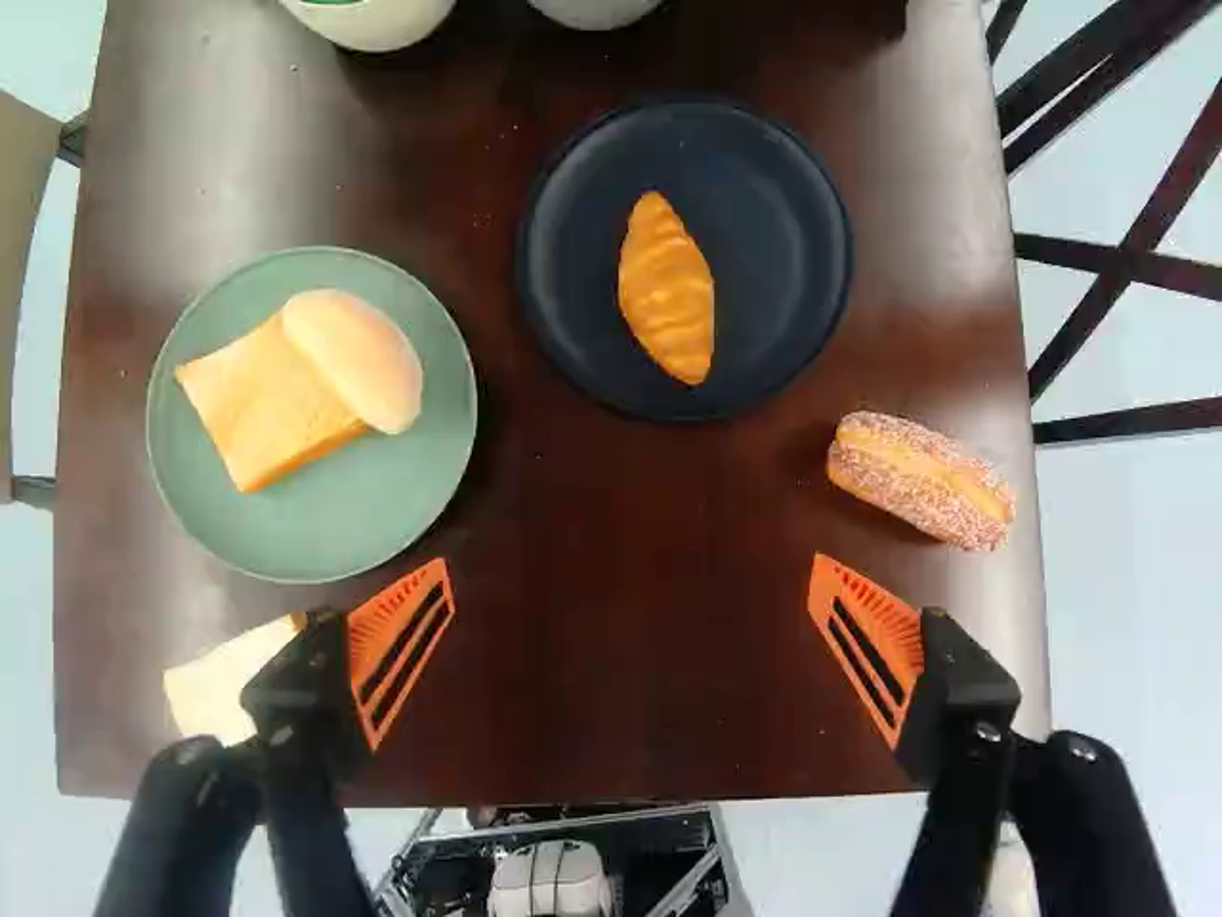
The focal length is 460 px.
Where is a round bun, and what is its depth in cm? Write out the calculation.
Position in the image: (358, 356)
Opposite edges: (327, 383), (394, 323)
Size in pixels = sqrt((394 - 327)^2 + (383 - 323)^2) = 90 px
Actual size: about 6.1 cm
Depth = focal length * actual size / size in pixels = 460 * 6.1 / 90 = 31.2 cm
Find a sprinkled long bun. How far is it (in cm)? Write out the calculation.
Position in the image: (921, 480)
Opposite edges: (835, 432), (1010, 525)
Size in pixels = sqrt((1010 - 835)^2 + (525 - 432)^2) = 198 px
Actual size: about 12.9 cm
Depth = focal length * actual size / size in pixels = 460 * 12.9 / 198 = 30.0 cm
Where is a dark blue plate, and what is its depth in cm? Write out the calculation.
Position in the image: (778, 308)
Opposite edges: (568, 375), (800, 143)
Size in pixels = sqrt((800 - 568)^2 + (375 - 143)^2) = 328 px
Actual size: about 26.0 cm
Depth = focal length * actual size / size in pixels = 460 * 26.0 / 328 = 36.5 cm
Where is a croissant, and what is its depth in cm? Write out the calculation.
Position in the image: (667, 287)
Opposite edges: (665, 199), (665, 371)
Size in pixels = 371 - 199 = 172 px
Actual size: about 12.8 cm
Depth = focal length * actual size / size in pixels = 460 * 12.8 / 172 = 34.2 cm
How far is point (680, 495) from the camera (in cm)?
35.9
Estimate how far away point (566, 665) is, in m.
0.353
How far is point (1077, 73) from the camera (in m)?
0.410
